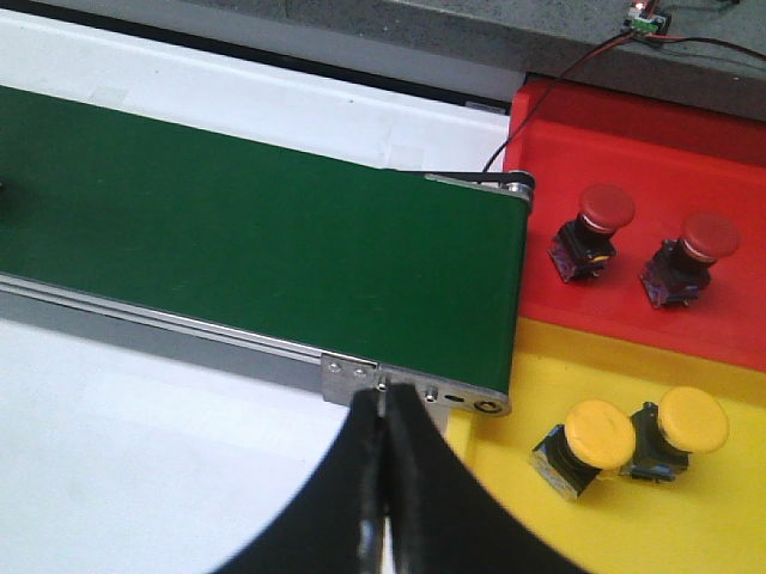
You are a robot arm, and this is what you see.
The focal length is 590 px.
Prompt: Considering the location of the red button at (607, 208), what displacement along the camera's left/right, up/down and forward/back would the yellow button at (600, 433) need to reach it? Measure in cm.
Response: Right 3.8 cm, up 13.1 cm, forward 8.8 cm.

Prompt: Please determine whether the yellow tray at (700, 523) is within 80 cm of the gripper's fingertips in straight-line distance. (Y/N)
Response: Y.

